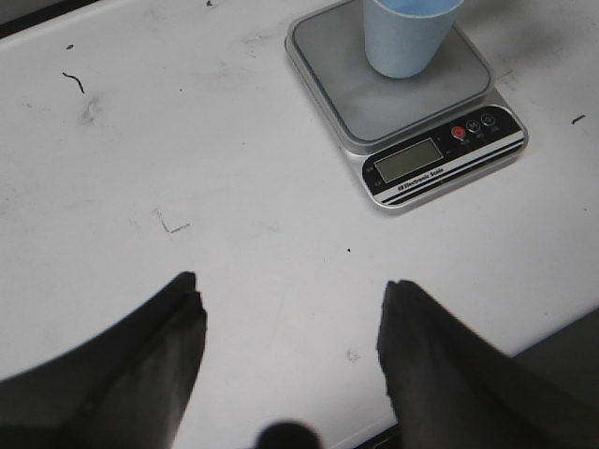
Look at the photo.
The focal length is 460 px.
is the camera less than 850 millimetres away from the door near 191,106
door not found
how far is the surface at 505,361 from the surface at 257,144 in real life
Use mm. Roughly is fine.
352 millimetres
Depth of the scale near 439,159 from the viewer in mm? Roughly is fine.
381 millimetres
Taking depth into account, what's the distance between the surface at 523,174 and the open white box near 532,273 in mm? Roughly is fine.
no open white box in view
